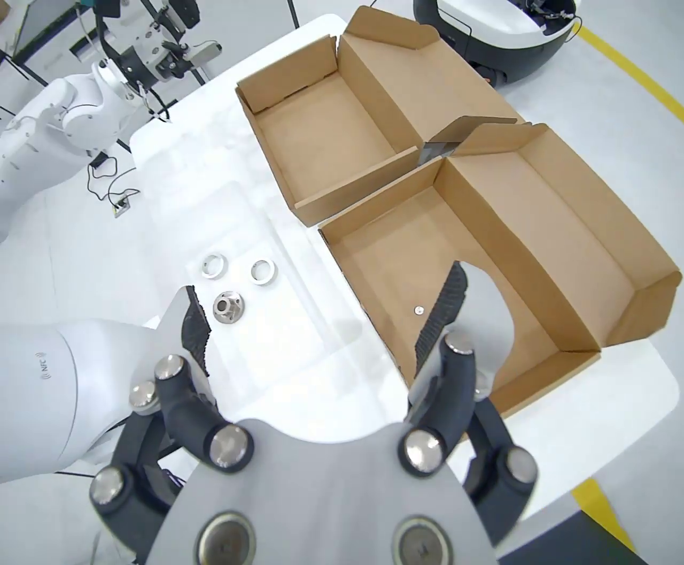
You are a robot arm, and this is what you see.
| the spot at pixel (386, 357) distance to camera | 0.376 m. |
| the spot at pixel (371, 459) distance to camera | 0.055 m. |
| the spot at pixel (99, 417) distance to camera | 0.363 m. |
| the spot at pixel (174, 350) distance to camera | 0.084 m. |
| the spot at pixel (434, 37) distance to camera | 0.557 m. |
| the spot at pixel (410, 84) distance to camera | 0.461 m. |
